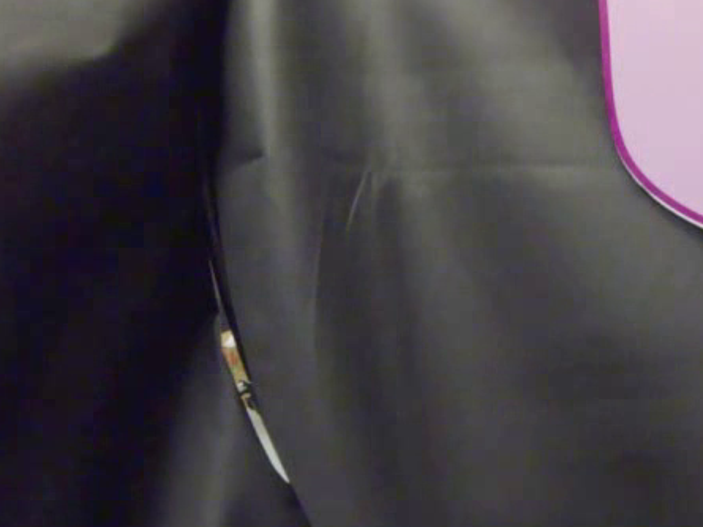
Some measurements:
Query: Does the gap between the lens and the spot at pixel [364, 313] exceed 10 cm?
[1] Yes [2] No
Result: [1]
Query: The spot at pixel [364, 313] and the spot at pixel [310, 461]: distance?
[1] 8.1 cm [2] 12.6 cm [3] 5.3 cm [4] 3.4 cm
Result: [2]
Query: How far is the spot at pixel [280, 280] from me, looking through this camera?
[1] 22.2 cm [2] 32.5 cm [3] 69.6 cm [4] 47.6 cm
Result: [2]
